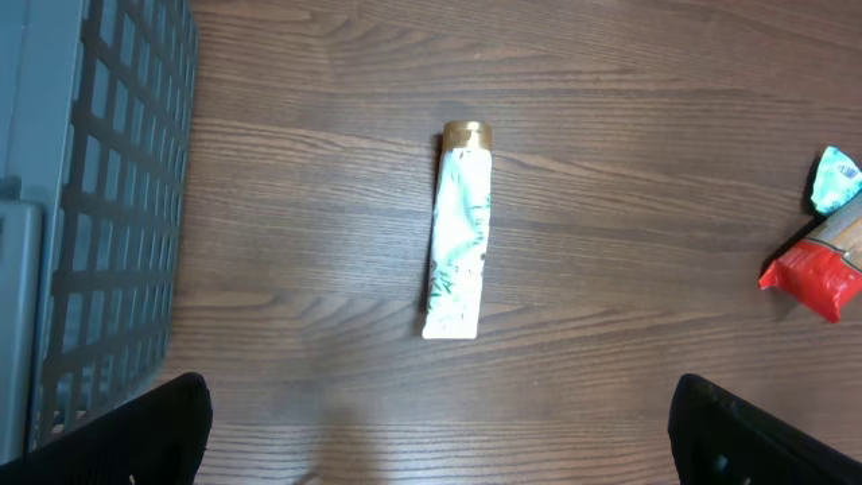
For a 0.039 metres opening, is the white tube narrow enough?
No.

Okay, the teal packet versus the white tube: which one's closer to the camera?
white tube

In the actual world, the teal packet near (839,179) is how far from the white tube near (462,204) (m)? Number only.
0.502

